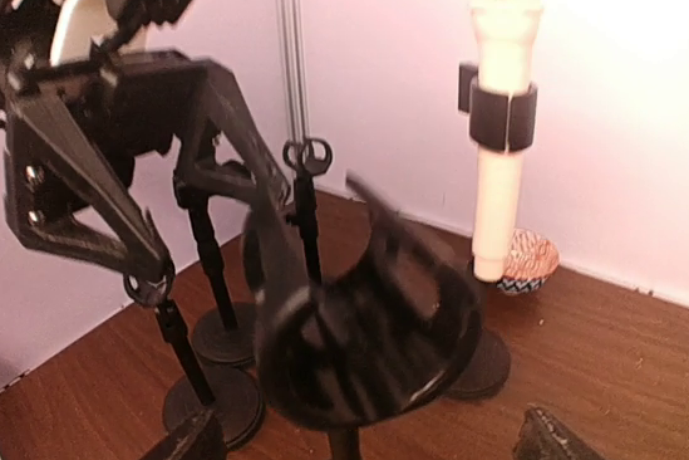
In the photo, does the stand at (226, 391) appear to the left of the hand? Yes.
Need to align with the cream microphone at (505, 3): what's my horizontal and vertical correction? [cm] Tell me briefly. Roughly 8 cm to the right and 11 cm up.
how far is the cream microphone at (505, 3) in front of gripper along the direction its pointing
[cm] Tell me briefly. Approx. 19 cm.
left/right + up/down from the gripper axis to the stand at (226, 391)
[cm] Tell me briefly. You'd move 15 cm to the left and 26 cm down.
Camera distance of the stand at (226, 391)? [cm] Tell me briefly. Somewhere near 41 cm.
